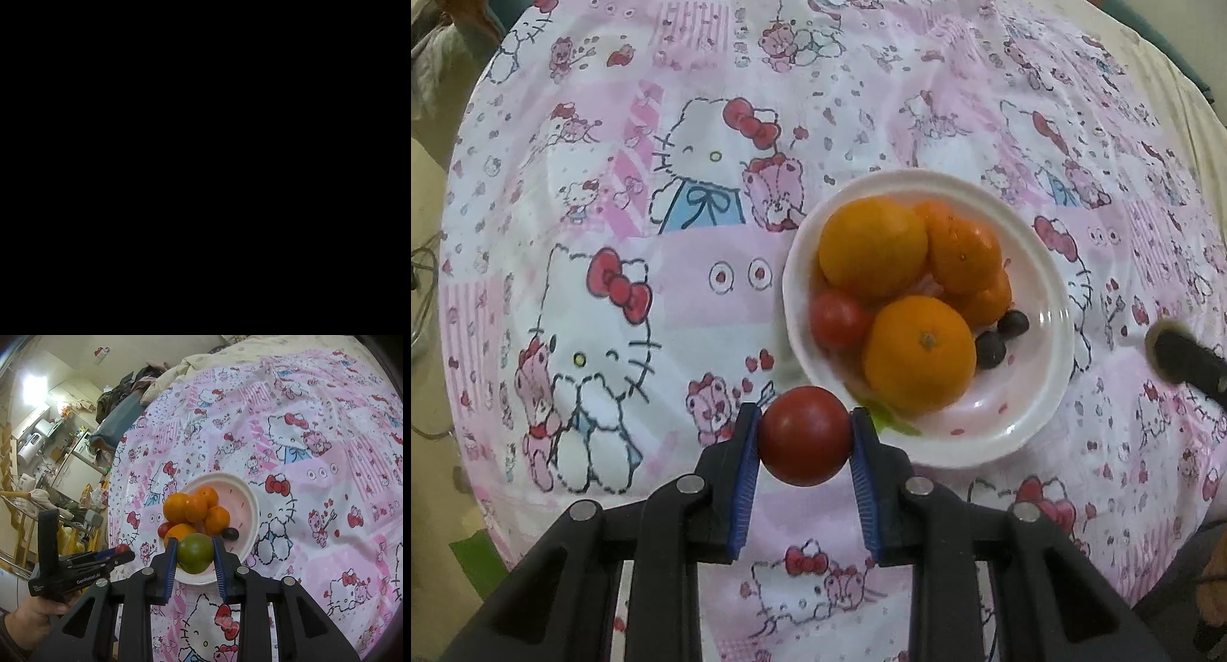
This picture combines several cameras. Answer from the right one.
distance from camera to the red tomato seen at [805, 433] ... 0.102 m
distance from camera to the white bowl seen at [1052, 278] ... 0.222 m
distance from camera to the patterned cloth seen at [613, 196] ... 0.190 m
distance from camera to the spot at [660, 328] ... 0.183 m
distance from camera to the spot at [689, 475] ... 0.079 m
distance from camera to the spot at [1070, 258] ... 0.245 m
